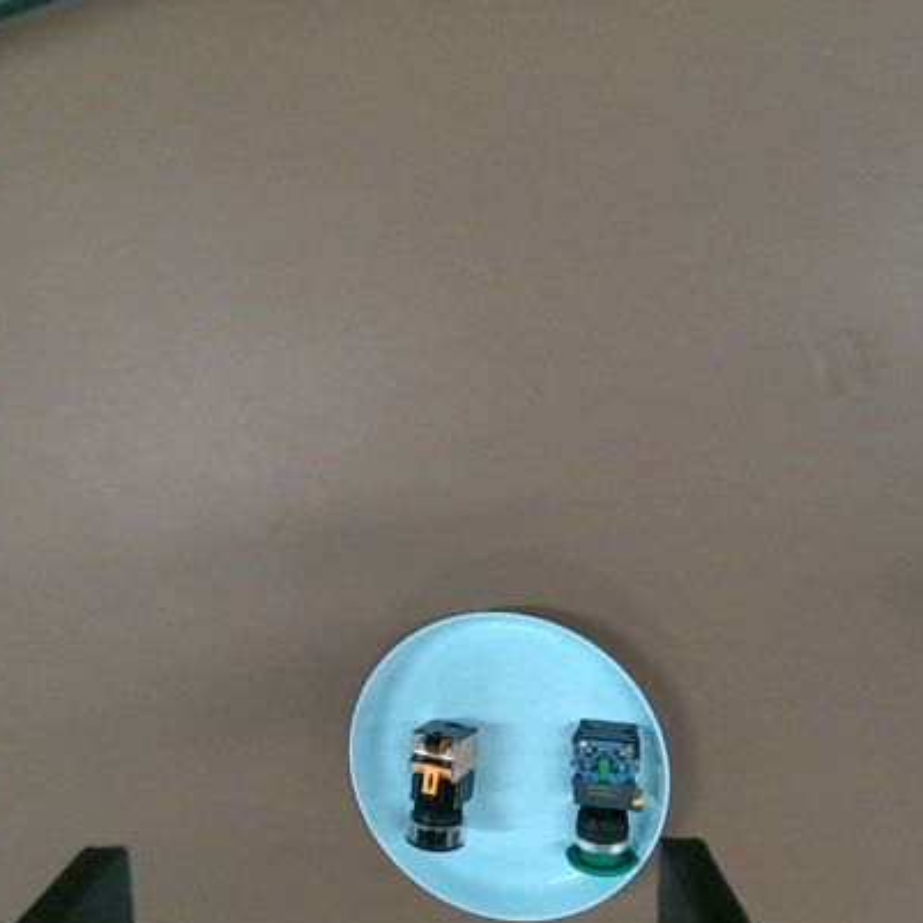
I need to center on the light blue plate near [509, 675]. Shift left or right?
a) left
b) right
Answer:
b
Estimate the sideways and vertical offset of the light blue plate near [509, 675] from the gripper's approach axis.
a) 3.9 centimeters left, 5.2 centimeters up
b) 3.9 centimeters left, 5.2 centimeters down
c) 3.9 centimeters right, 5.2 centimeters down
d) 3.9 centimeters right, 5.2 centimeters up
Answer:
c
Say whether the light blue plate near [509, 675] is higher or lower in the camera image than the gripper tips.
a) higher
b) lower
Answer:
a
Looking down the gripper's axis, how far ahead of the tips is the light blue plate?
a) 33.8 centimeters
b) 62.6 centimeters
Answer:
a
